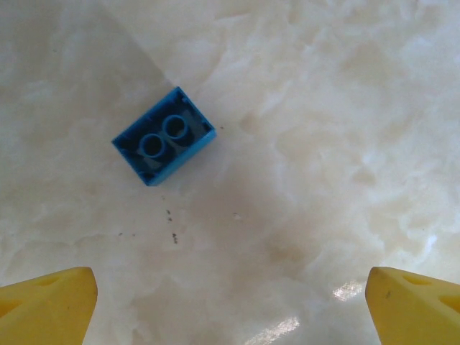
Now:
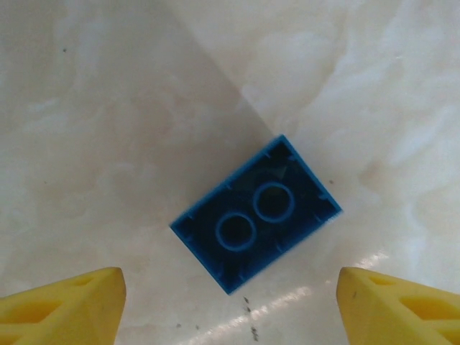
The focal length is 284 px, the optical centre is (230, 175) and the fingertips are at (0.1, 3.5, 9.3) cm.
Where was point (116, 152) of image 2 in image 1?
[84, 111]
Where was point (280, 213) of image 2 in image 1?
[179, 134]
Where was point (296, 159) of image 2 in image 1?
[186, 100]
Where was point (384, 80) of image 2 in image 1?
[250, 66]
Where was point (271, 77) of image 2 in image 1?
[183, 65]
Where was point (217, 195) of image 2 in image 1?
[141, 123]
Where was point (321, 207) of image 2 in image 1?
[203, 129]
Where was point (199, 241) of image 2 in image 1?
[130, 154]
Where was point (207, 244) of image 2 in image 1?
[135, 156]
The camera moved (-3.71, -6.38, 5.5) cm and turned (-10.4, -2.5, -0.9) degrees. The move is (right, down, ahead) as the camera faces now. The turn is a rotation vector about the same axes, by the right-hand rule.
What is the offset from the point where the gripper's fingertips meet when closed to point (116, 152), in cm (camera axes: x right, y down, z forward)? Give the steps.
In image 1: (84, 111)
Lens distortion: small
Without the rotation = (84, 111) rotated by (10.4, 2.5, 0.9) degrees = (93, 54)
Shift in y = 54 - 152 = -98 px
Pixels from centre = 54 - 175 = -121 px
Depth = (focal length × move down - pixels from centre × move ahead) / shift = (284 × (-6.38) - (-121) × 5.5) / (-98) = (-1811.92 - (-665.5)) / (-98) = -1146.42 / (-98) = 11.7 cm
Right of the camera = (x - centre x) × depth / focal length = (116 - 230) × 11.7 / 284 = -4.7 cm
Down from the camera = (y - centre y) × depth / focal length = (152 - 175) × 11.7 / 284 = -0.9 cm
Offset = (right, down, depth) - fingertips = (-4.7, -0.9, 11.7) - (0.1, 3.5, 9.3) = (-4.8, -4.4, 2.4) cm
Between the fingers? no
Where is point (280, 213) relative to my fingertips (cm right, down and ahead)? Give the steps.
In image 1: (179, 134)
Lens distortion: small
Without the rotation = (179, 134) rotated by (10.4, 2.5, 0.9) degrees = (191, 79)
Shift in y = 79 - 213 = -134 px
Pixels from centre = 79 - 175 = -96 px
Depth = (focal length × move down - pixels from centre × move ahead) / shift = (284 × (-6.38) - (-96) × 5.5) / (-134) = (-1811.92 - (-528)) / (-134) = -1283.92 / (-134) = 9.6 cm
Right of the camera = (x - centre x) × depth / focal length = (280 - 230) × 9.6 / 284 = 1.7 cm
Down from the camera = (y - centre y) × depth / focal length = (213 - 175) × 9.6 / 284 = 1.3 cm
Offset = (right, down, depth) - fingertips = (1.7, 1.3, 9.6) - (0.1, 3.5, 9.3) = (1.6, -2.2, 0.3) cm
Between the fingers? no
